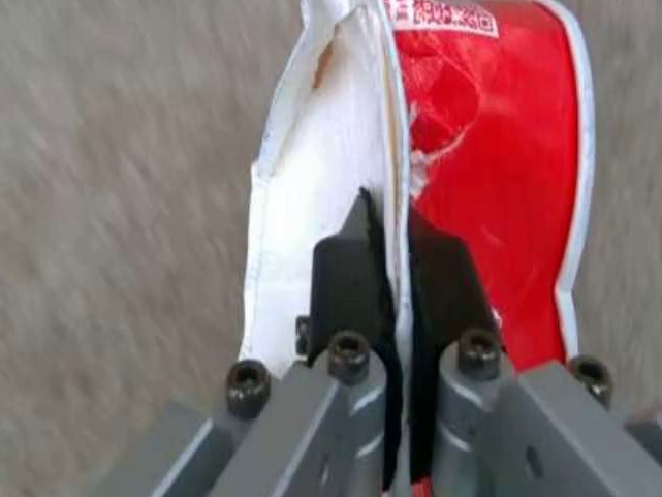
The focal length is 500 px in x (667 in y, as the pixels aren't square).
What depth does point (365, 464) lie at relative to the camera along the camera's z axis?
0.092m

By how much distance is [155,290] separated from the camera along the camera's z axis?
19.1 centimetres

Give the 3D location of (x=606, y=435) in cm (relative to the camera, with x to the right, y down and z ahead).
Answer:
(3.9, 2.0, 7.1)

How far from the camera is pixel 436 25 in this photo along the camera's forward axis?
0.472ft

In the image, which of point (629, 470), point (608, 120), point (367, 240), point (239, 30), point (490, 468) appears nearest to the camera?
point (629, 470)

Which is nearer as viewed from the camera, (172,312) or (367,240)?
(367,240)

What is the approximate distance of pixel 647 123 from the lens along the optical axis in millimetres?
187

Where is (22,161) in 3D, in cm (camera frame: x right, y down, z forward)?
(-13.1, -2.8, 21.1)

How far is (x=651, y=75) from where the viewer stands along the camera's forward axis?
19.1 cm

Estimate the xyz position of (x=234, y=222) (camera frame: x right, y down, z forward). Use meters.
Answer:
(-0.037, -0.008, 0.194)

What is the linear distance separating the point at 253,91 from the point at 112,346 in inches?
3.68

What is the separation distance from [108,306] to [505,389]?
15.7 centimetres

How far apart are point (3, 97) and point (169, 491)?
207mm

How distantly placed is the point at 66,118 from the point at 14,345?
74 millimetres

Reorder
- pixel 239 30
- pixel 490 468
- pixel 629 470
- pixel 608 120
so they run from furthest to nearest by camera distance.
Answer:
pixel 239 30, pixel 608 120, pixel 490 468, pixel 629 470

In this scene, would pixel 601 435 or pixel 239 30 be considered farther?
pixel 239 30

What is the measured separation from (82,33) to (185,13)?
4.8cm

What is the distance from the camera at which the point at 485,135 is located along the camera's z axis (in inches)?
5.66

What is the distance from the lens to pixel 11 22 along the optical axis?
231 millimetres

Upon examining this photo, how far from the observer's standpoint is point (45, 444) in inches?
7.15

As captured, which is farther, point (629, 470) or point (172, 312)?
point (172, 312)

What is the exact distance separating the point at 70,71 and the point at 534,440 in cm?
22.0

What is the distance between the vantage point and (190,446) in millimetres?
78
